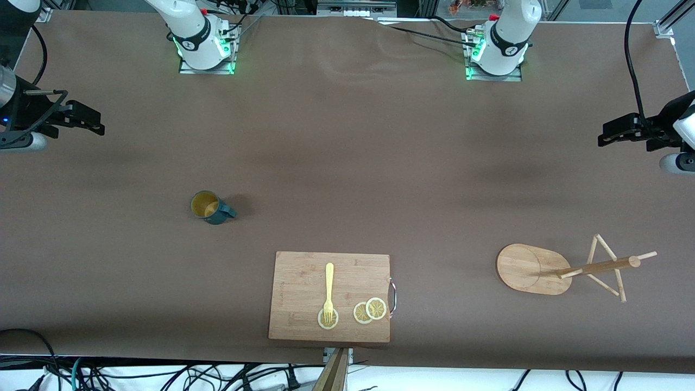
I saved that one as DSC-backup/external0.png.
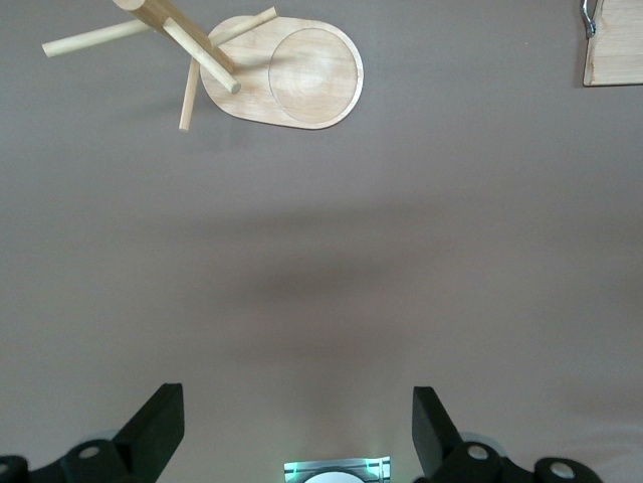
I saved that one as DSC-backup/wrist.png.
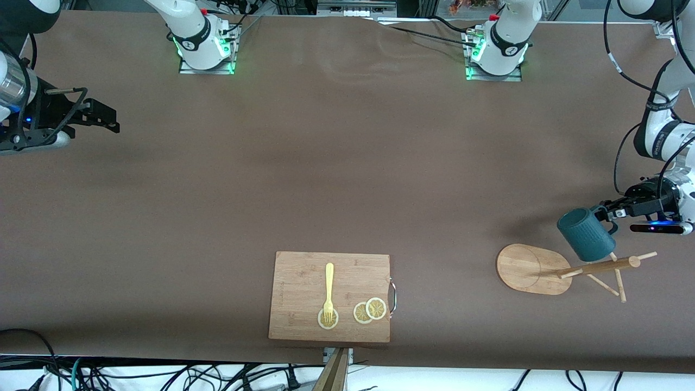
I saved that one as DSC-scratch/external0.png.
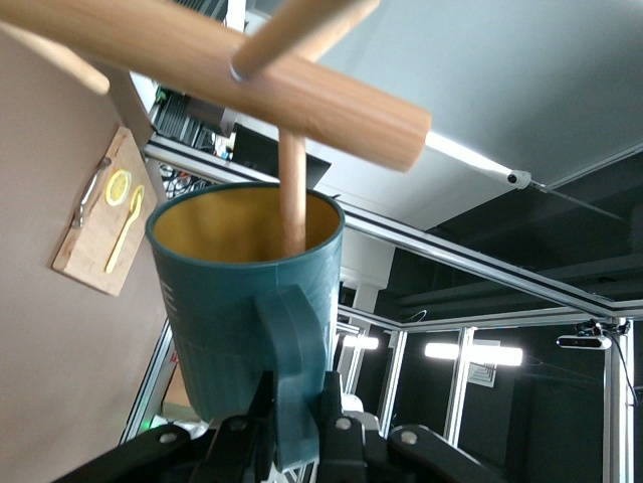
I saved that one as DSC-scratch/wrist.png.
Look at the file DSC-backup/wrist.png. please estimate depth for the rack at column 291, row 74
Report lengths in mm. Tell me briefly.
Looks like 521mm.
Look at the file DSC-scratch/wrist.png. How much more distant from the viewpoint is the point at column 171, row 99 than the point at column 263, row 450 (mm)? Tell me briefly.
Roughly 646mm.
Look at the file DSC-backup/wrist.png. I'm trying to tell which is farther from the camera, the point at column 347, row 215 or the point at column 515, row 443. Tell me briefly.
That's the point at column 515, row 443.
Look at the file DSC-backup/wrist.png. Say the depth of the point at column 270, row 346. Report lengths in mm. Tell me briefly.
Estimated at 639mm.
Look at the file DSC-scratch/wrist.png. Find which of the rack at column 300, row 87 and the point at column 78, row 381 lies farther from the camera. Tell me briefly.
I'd go with the point at column 78, row 381.
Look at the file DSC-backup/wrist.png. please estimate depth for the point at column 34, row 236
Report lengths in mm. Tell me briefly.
The camera is 574mm from the point at column 34, row 236.
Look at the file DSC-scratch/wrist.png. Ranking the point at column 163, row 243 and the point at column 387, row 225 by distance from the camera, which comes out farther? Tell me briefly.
The point at column 387, row 225, I'd say.
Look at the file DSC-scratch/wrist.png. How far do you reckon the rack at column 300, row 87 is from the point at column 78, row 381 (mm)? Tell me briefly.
It comes to 948mm.
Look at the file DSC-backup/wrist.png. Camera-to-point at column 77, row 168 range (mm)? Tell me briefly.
Close to 549mm.
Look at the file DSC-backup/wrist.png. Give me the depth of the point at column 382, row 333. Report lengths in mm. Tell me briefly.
Roughly 638mm.
